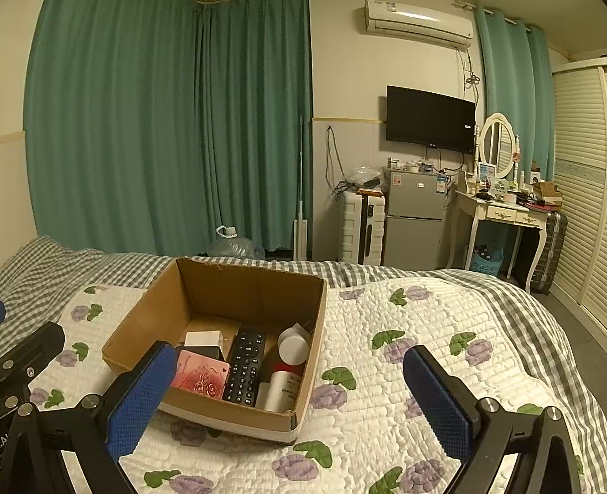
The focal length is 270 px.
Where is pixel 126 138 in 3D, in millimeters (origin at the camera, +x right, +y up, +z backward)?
(-962, 621, -1191)

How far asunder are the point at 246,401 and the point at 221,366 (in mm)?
52

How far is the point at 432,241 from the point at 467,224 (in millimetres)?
368

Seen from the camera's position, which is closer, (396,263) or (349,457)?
(349,457)

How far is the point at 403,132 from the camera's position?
180.4 cm

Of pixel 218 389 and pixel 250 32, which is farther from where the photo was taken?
pixel 250 32

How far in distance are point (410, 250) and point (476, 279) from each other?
1373 mm

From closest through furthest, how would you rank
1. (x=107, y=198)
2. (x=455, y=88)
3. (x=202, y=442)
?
(x=202, y=442) → (x=107, y=198) → (x=455, y=88)

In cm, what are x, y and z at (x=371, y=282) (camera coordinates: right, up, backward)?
(12.6, -6.3, -48.9)

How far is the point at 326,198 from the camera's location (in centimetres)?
212.1

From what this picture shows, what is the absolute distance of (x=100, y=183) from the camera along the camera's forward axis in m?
1.074

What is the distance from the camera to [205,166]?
212.2 centimetres

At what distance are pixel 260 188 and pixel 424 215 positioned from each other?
4.281ft

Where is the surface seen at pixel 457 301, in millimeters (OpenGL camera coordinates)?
(245, -82, -376)

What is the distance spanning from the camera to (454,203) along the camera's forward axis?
185.1cm

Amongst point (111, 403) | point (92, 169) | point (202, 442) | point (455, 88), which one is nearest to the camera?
point (111, 403)

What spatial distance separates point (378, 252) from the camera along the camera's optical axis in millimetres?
1768

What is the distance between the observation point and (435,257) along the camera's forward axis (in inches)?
69.24

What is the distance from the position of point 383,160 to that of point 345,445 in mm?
1996

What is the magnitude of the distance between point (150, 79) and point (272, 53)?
1.027 meters

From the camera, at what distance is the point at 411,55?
5.342 ft

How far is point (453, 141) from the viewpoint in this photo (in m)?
1.746

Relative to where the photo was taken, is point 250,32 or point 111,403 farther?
point 250,32
